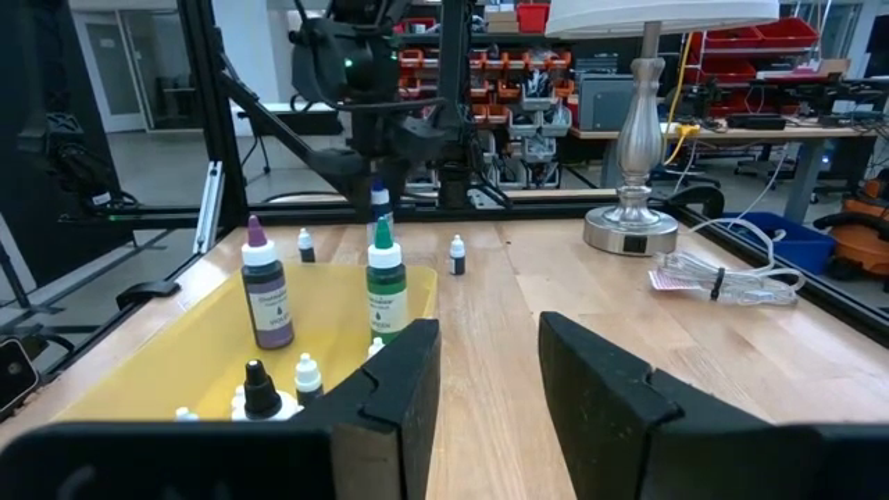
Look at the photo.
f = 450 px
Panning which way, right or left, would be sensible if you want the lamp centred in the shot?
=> right
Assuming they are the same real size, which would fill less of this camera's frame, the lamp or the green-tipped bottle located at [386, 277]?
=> the lamp
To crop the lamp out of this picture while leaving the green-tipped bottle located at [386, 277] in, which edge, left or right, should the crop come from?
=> right
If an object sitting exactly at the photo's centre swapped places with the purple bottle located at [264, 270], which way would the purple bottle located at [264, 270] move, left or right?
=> right
